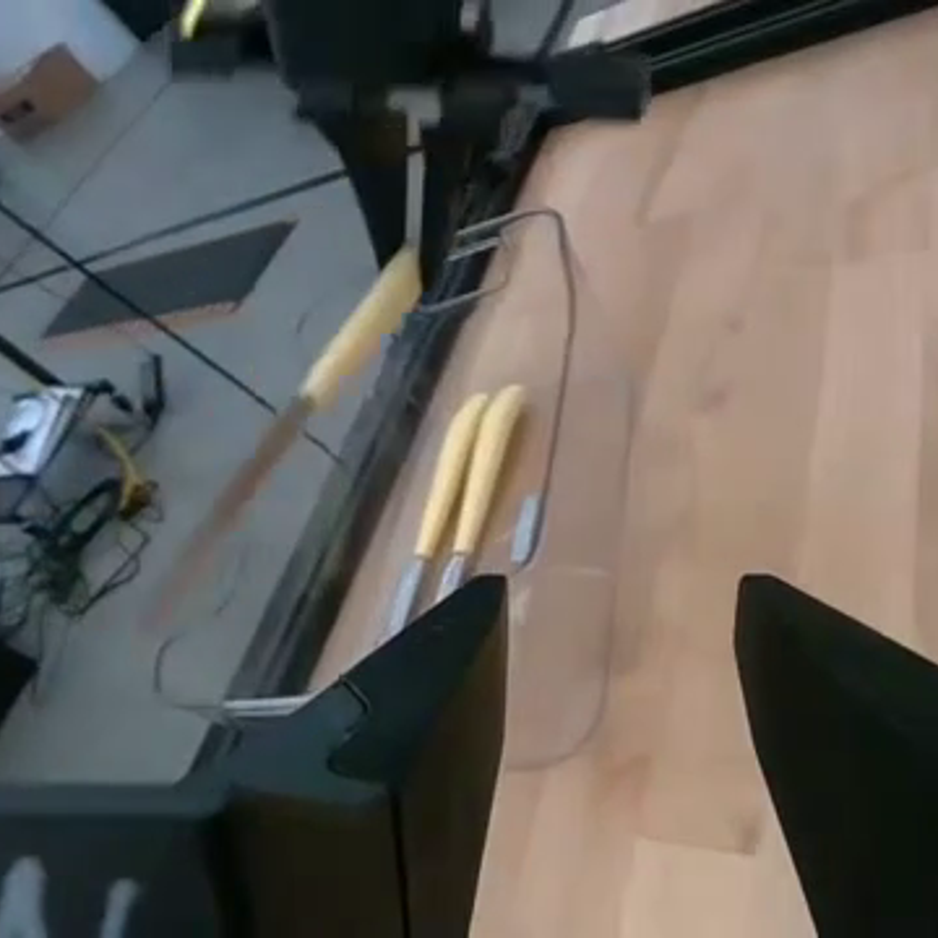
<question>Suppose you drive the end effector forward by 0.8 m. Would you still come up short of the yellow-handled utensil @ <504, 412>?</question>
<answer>No</answer>
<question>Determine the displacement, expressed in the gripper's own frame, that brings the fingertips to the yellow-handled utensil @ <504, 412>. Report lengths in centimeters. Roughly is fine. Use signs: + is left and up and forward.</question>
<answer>4, -8, 38</answer>
